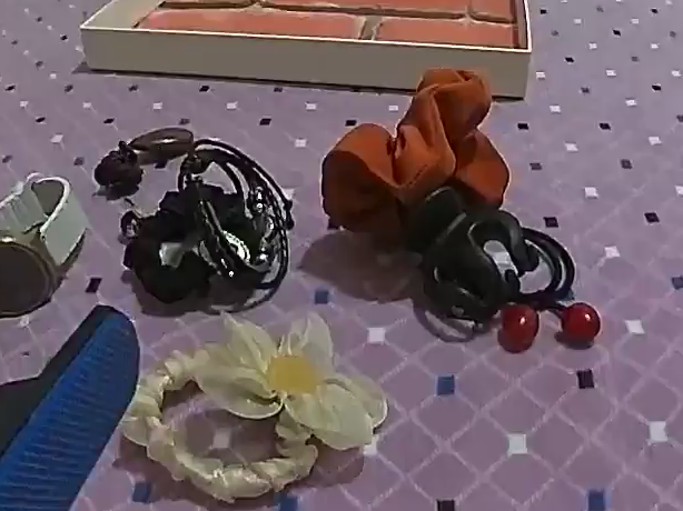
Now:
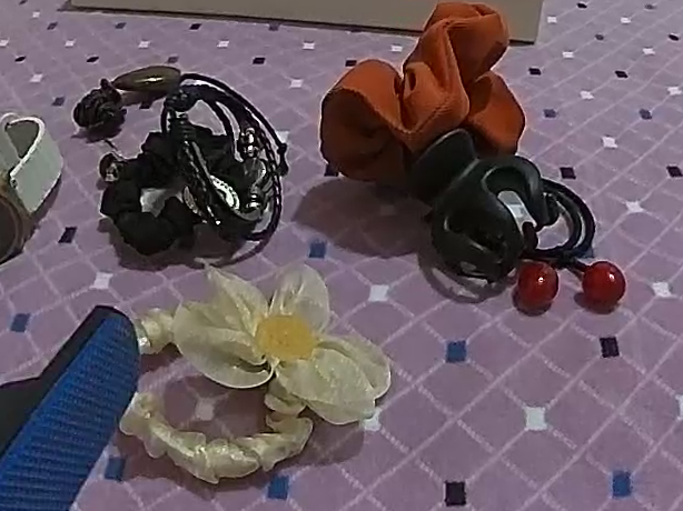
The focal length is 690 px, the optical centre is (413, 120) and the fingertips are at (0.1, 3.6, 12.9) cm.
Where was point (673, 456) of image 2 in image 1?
[644, 476]
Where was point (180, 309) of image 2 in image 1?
[199, 351]
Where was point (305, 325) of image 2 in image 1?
[310, 364]
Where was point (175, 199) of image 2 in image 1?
[191, 252]
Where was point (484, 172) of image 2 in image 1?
[469, 226]
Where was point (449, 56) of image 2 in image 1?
[436, 119]
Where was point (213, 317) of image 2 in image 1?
[228, 357]
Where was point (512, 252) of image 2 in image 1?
[496, 297]
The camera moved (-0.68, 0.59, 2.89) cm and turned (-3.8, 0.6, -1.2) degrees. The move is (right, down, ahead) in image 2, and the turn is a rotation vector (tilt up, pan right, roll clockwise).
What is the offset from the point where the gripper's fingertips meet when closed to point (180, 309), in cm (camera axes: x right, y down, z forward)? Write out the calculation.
In image 1: (199, 351)
Lens distortion: too large to triangulate
Depth by eye ≈ 21.5 cm
Right of the camera ≈ -7.8 cm
Down from the camera ≈ 6.3 cm
Offset = (right, down, depth) - fingertips = (-7.8, 6.3, 21.5) - (0.1, 3.6, 12.9) = (-7.9, 2.7, 8.6) cm
Between the fingers? no
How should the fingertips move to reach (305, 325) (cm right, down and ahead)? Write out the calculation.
In image 1: (310, 364)
Lens distortion: too large to triangulate
Depth by eye ≈ 21.0 cm
Right of the camera ≈ -3.4 cm
Down from the camera ≈ 6.5 cm
Offset = (right, down, depth) - fingertips = (-3.4, 6.5, 21.0) - (0.1, 3.6, 12.9) = (-3.5, 2.9, 8.1) cm
Between the fingers? no
